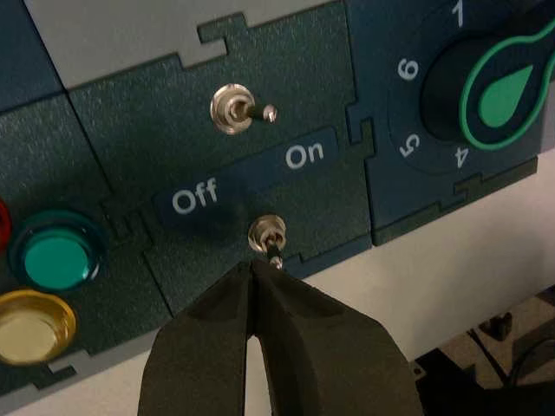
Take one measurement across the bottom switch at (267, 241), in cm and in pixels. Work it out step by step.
Real span ~ 1.6 cm
Edges: (248, 241), (286, 241)
Apparent span = 286 - 248 = 38 px
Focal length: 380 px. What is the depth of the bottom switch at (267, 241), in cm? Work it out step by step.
Depth = focal length * real span / apparent span = 380 * 1.6 / 38 = 16.0 cm
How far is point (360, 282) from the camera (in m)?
0.307
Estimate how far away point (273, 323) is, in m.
0.104
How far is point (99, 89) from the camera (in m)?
0.119
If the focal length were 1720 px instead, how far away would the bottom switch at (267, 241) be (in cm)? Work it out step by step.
Depth = focal length * real span / apparent span = 1720 * 1.6 / 38 = 72.4 cm
